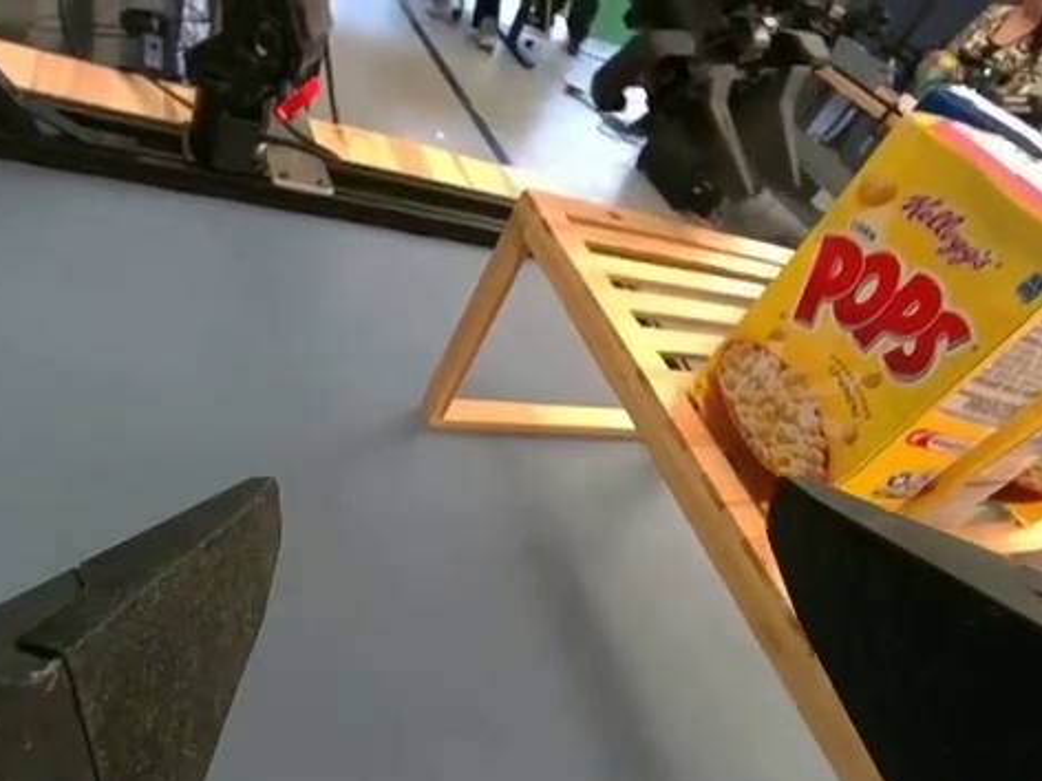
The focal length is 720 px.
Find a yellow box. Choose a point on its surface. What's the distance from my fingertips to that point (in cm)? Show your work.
Where the fingertips would meet: at (543, 513), depth: about 10.9 cm
Yellow box: at (952, 287), depth: about 19.4 cm
Ahead = object depth - fingertip depth = 19.4 - 10.9 = 8.5 cm
Right of the fingertips: about 12.0 cm
Down from the fingertips: about -4.7 cm
Total distance = sqrt(ahead^2 + right^2 + down^2) = sqrt(8.5^2 + 12.0^2 + (-4.7)^2) = 15.4 cm
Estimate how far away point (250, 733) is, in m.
0.287
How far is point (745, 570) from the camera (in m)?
0.230
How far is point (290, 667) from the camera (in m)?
0.313
